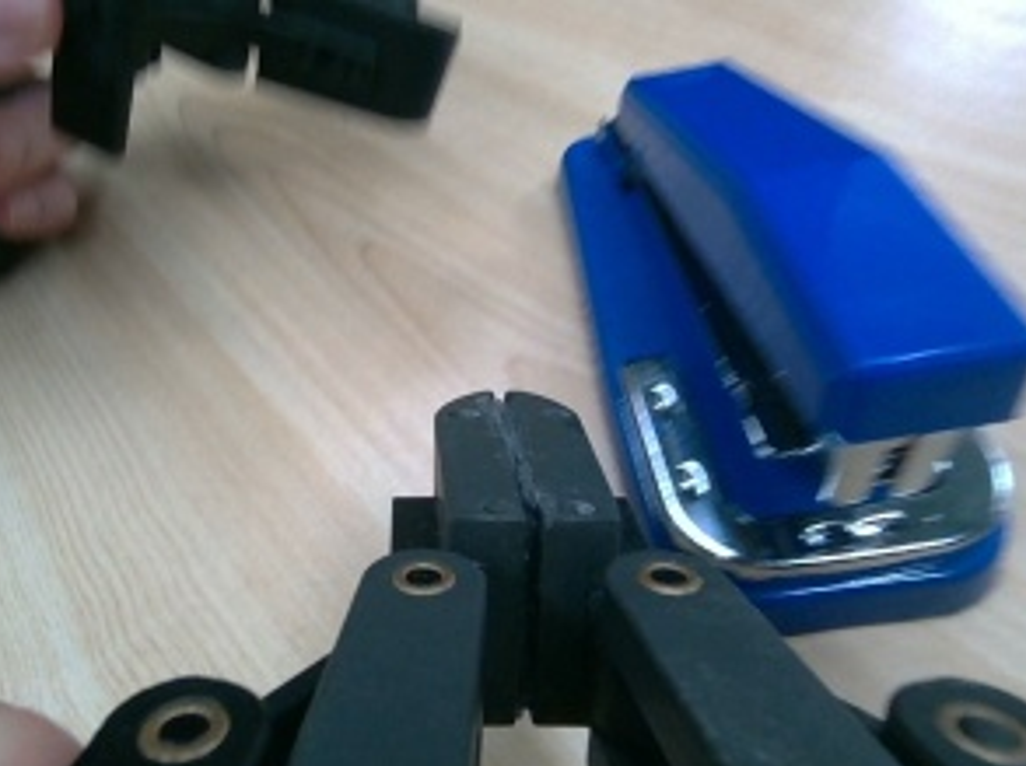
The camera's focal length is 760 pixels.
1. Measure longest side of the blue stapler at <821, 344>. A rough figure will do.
10 cm
